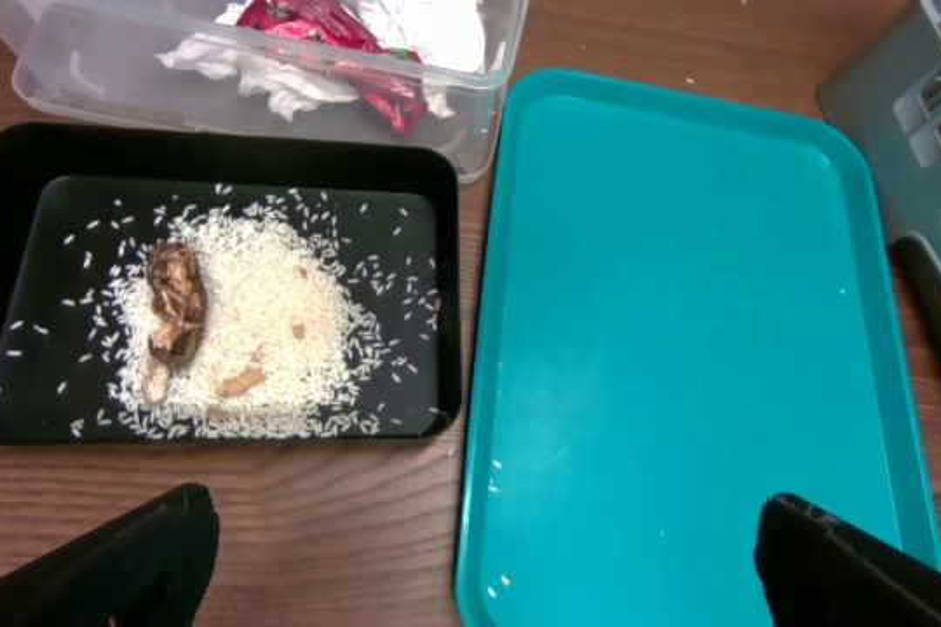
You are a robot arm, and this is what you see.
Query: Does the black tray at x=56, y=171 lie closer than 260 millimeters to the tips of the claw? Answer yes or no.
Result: no
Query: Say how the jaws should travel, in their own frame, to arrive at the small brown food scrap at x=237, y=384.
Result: left: 144 millimeters, then down: 106 millimeters, then forward: 201 millimeters
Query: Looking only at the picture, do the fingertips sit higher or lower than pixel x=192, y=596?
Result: higher
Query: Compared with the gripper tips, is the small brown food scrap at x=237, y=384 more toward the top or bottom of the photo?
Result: top
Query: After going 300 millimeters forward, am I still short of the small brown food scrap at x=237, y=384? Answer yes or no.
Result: no
